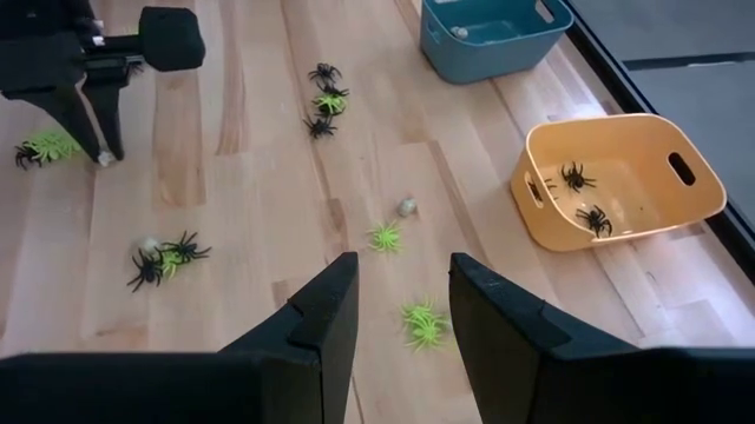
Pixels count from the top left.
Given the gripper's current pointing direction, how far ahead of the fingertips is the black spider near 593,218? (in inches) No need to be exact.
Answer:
9 in
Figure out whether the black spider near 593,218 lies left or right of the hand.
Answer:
Right
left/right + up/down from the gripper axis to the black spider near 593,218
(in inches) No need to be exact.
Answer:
Right by 7 in, down by 3 in
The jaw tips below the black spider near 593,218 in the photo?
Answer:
Yes
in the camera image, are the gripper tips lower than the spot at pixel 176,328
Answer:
No
